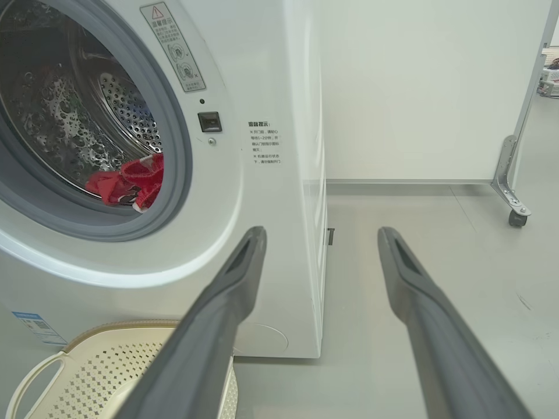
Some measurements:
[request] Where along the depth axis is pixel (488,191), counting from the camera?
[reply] The camera is 90 cm from pixel (488,191).
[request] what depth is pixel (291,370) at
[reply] Maybe 51 cm.
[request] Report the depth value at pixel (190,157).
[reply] Maybe 32 cm.
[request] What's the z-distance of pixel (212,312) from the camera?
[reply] Maybe 7 cm.
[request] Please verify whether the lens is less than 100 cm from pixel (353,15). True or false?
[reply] True
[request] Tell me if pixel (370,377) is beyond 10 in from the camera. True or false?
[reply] True
